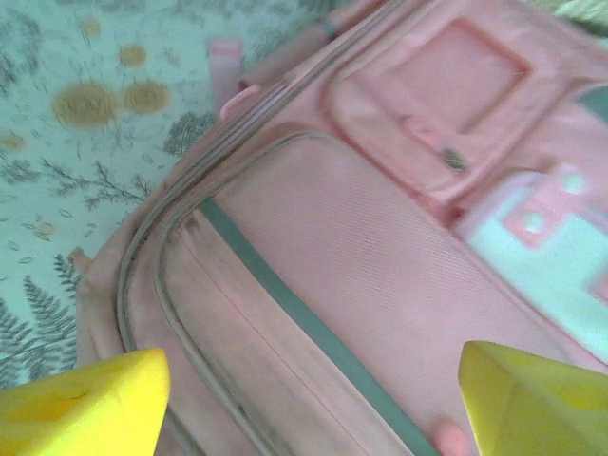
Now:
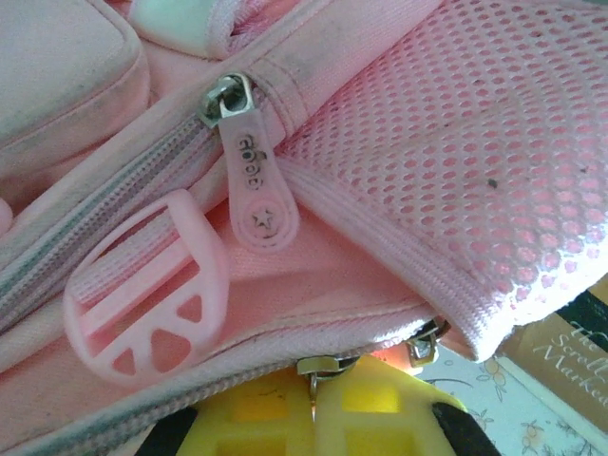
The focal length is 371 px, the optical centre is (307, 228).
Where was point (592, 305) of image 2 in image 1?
out of view
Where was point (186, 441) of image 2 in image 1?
on the gripper
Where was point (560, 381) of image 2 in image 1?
out of view
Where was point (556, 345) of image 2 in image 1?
out of view
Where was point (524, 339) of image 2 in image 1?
out of view
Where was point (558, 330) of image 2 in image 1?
out of view
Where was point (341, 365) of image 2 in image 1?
on the gripper
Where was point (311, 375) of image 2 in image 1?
on the gripper
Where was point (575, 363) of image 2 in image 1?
out of view
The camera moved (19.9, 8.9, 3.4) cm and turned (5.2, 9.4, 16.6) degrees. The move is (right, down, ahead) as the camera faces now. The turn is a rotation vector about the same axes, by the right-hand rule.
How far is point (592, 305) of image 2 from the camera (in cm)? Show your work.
In image 1: out of view, so can't triangulate
Depth by eye ≈ 30.1 cm
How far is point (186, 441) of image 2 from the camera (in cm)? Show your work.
In image 1: it moves with the camera, so can't triangulate
Depth by eye ≈ 5.5 cm
